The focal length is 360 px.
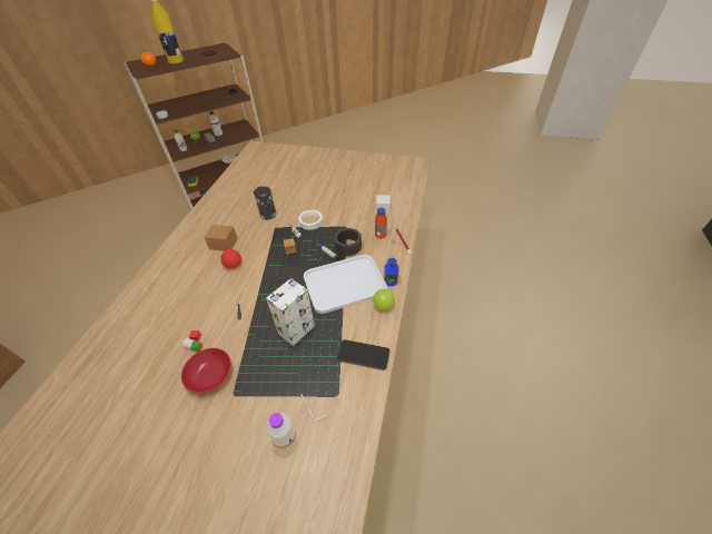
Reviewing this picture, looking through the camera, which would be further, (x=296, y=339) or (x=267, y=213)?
(x=267, y=213)

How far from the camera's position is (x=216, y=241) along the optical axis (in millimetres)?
1307

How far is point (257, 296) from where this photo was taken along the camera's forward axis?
3.894 ft

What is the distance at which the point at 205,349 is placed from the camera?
3.345ft

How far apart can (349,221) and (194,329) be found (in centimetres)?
68.1

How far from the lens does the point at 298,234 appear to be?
1362 mm

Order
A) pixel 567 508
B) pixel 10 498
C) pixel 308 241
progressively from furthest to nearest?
pixel 567 508 > pixel 308 241 > pixel 10 498

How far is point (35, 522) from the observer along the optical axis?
0.782 metres

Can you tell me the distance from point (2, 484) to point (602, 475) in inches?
79.35

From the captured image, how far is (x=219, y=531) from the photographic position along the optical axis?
762mm

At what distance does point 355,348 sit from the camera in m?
1.036

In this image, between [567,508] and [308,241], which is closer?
[308,241]

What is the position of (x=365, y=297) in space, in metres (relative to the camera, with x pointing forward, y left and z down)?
(1.152, -0.030, 0.097)

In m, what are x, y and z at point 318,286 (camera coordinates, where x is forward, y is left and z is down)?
(1.205, 0.124, 0.065)

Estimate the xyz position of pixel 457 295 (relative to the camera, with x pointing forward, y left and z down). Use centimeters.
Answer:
(220.1, -61.9, 17.2)

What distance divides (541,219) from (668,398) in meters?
1.346

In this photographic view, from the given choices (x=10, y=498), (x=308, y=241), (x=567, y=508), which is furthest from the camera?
(x=567, y=508)

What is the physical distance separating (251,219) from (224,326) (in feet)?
1.670

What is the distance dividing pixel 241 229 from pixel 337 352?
0.671 m

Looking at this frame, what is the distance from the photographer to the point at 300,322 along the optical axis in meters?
1.027

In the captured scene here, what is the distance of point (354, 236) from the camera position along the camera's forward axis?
1.337 m

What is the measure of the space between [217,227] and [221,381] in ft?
1.956
